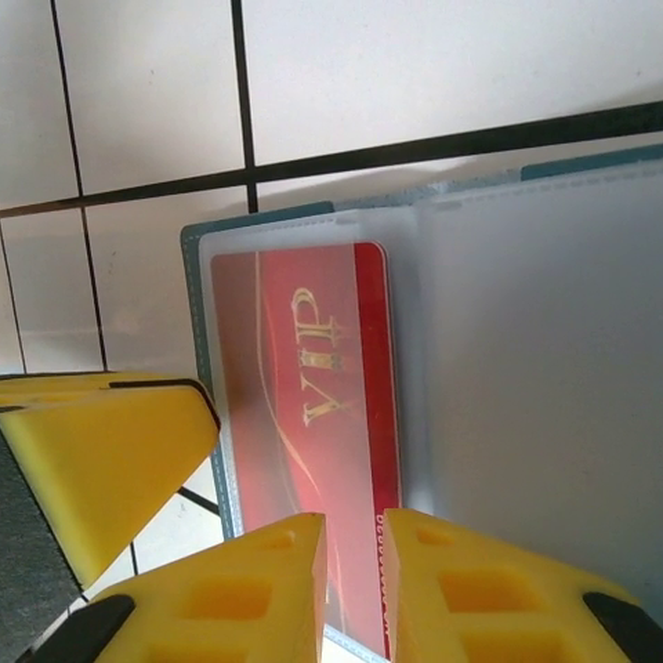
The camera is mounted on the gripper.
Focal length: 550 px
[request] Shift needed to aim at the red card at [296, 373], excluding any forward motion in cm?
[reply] Left by 1.2 centimeters and up by 1.4 centimeters
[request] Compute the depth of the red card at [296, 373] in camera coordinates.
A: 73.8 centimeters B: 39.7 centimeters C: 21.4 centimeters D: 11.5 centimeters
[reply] D
